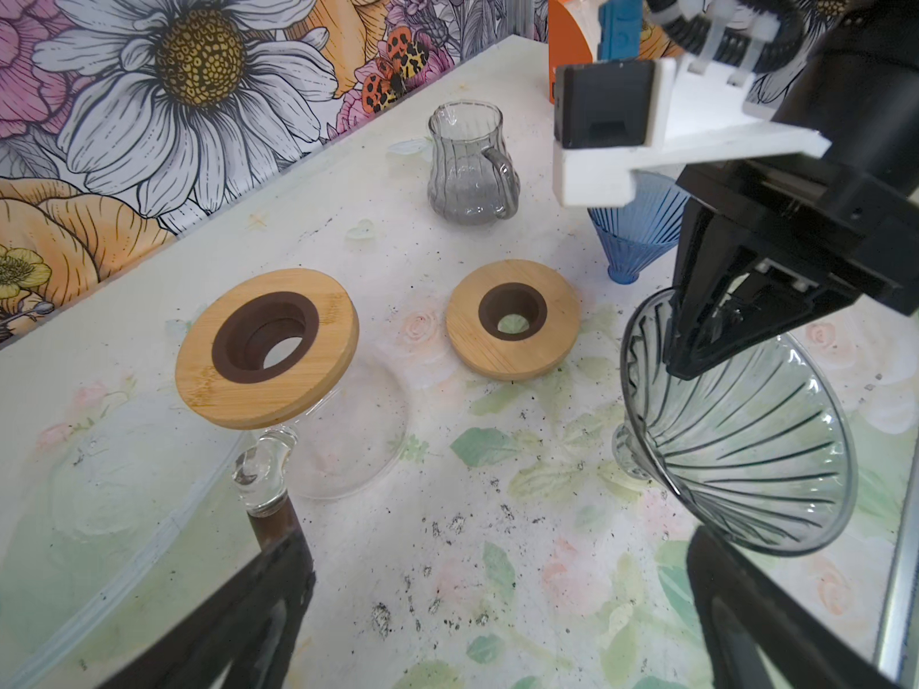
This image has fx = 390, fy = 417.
Query: Need to know: does aligning with the round wooden collar at (293, 302) require a leftward move of the jaws?
a. No
b. Yes
Result: b
Query: Moving forward 50 cm along where it's aimed, does the hand stay short of the carafe handle at (508, 178)?
a. No
b. Yes
Result: a
Query: teleop check: sideways distance from claw to the carafe handle at (508, 178) (cm)?
Result: Right by 1.3 cm.
Query: I'd like the distance from the camera to the round wooden collar at (293, 302).
a. 23.8 cm
b. 14.9 cm
c. 5.9 cm
d. 9.3 cm
Result: a
Query: Should the arm shift up or down, in the image from its camera, to be aimed at the carafe handle at (508, 178)?
a. up
b. down
Result: a
